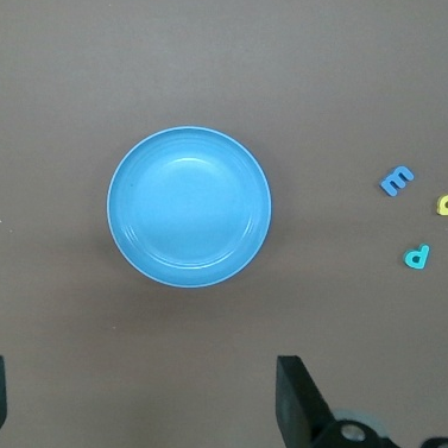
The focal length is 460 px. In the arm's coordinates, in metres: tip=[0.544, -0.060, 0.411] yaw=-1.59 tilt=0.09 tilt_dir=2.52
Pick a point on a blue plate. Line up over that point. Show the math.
Blue plate: at (189, 193)
Going straight down, the gripper lands at: (180, 188)
Error right in the image ≈ 0.011 m
Error up in the image ≈ -0.006 m
Image right, in the arm's axes = (cos(yaw), sin(yaw)) = (cos(-1.59), sin(-1.59)) = (-0.019, -1.000)
Image up, in the arm's axes = (-sin(yaw), cos(yaw)) = (1.000, -0.019)
Move = error right × image right + error up × image up = 0.011 × (-0.019, -1.000) + (-0.006) × (1.000, -0.019) = (-0.006, -0.011) m
New position = tip + move = (0.544, -0.060) + (-0.006, -0.011) = (0.538, -0.071) m
Distance to move = √((-0.006)² + (-0.011)²) = 0.013 m
Lined up already (within 0.02 m)? 0.013 < 0.02, so yes
